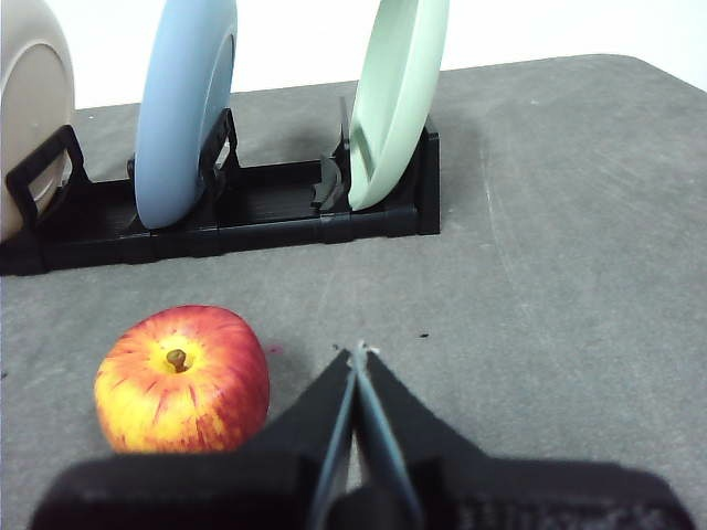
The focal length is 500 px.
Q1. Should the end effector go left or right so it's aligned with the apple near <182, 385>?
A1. I'm going with left.

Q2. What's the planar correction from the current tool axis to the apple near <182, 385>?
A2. Move 70 millimeters to the left and 43 millimeters down.

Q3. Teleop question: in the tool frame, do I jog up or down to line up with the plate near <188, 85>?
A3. For pointing at the plate near <188, 85>, the required vertical shift in the gripper frame is up.

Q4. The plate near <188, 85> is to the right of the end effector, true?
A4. No.

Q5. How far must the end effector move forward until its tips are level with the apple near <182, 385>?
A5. About 50 millimeters, forward only.

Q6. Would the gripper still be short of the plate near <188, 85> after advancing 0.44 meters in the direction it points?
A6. No.

